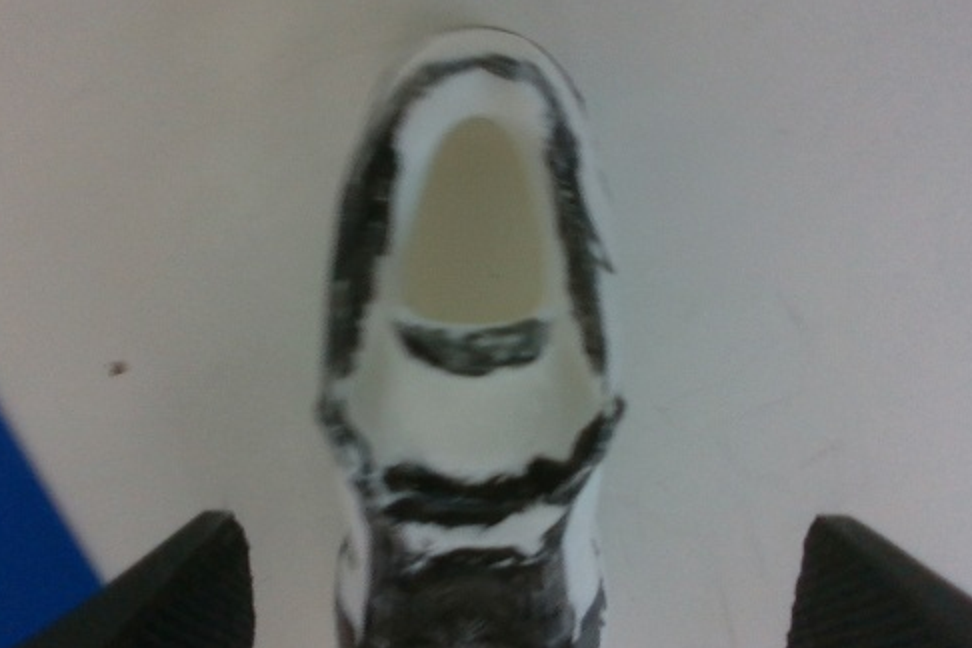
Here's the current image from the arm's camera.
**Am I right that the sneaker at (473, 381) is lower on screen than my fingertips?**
No.

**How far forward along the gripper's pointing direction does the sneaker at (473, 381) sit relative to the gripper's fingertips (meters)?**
~0.029 meters.

